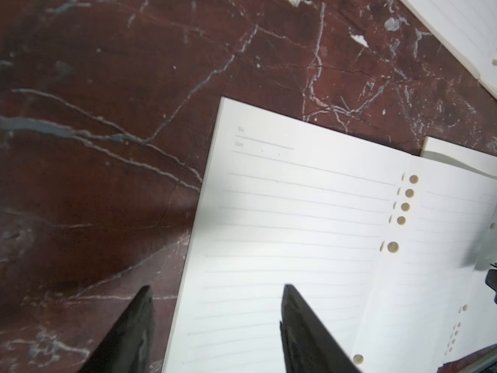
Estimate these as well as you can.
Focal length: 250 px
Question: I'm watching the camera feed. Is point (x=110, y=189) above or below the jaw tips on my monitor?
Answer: Above

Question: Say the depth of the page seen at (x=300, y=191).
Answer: About 0.140 meters

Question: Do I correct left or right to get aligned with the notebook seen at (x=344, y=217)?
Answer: Right

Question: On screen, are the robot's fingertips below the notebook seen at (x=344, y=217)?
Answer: Yes

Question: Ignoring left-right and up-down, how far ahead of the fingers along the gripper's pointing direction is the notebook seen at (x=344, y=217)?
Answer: About 0.063 meters

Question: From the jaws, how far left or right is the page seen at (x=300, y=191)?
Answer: Right 0.047 meters

